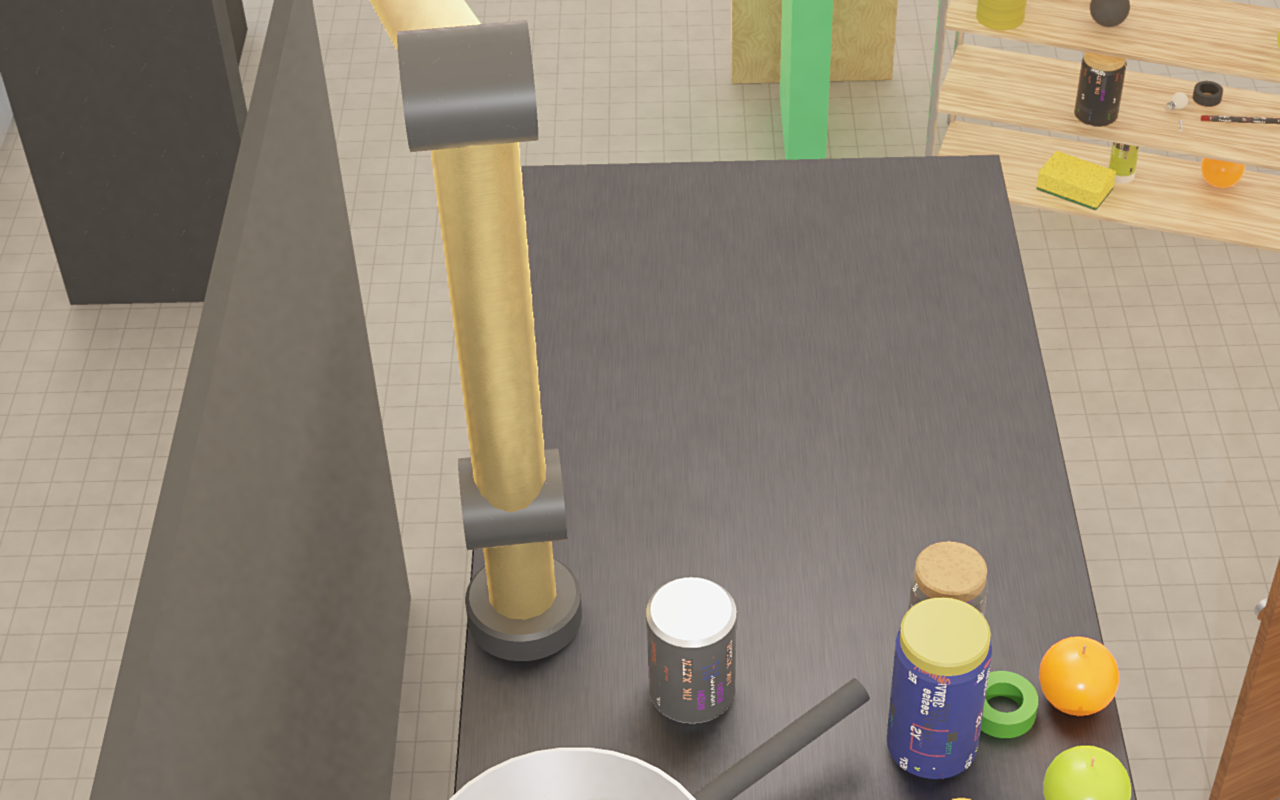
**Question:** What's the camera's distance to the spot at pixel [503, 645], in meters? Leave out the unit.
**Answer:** 1.74

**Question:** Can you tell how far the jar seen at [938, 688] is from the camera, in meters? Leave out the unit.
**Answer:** 1.57

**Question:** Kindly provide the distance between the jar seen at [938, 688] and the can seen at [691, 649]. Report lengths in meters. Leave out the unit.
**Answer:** 0.20

